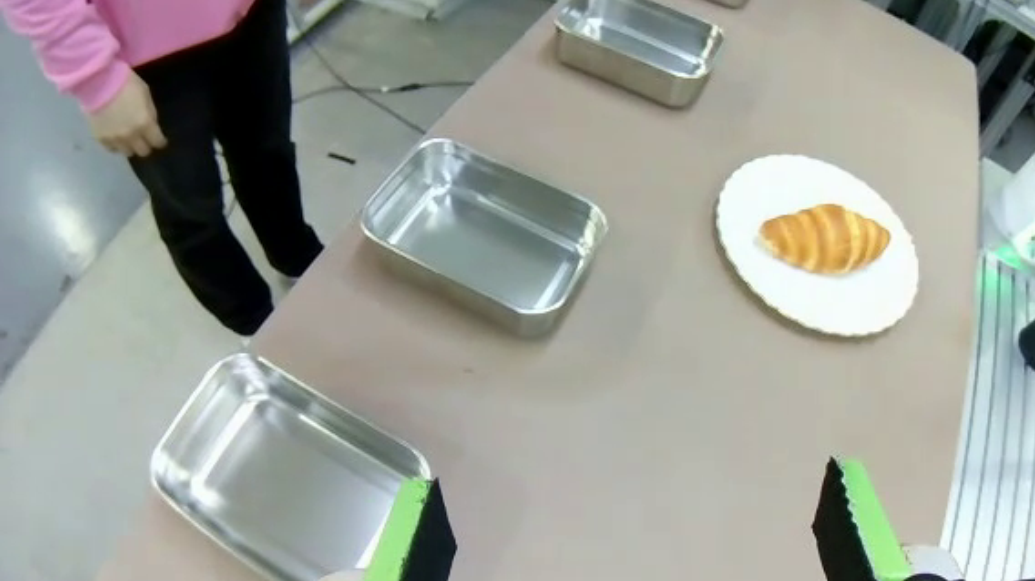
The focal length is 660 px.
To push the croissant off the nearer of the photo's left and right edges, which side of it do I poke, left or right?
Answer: left
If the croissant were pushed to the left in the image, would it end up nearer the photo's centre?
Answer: yes
